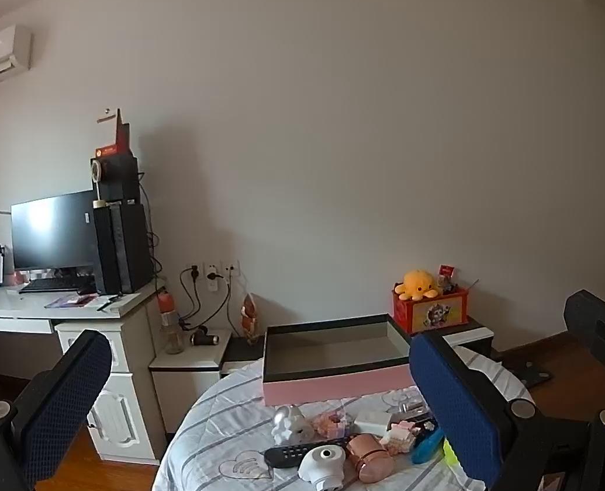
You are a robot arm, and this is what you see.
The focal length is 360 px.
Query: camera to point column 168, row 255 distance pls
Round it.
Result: That's 162cm.
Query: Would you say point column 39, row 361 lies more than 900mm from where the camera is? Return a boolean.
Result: true
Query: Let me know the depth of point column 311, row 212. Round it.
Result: Close to 164cm.
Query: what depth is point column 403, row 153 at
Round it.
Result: Somewhere near 165cm.
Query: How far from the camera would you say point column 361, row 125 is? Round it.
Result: I'd say 162cm.
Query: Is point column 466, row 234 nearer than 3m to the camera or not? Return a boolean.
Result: true
